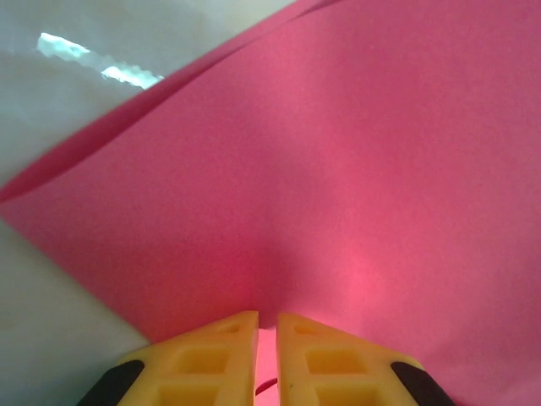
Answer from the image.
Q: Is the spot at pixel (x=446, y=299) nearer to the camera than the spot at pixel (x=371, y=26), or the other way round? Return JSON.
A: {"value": "spot at pixel (x=371, y=26)"}
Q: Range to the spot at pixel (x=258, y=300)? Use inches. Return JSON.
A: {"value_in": 3.4}
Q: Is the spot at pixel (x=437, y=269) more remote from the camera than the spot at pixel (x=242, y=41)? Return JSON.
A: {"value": true}
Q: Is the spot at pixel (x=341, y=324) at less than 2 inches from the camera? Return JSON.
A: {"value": false}
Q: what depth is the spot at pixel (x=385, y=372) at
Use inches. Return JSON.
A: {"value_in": 2.4}
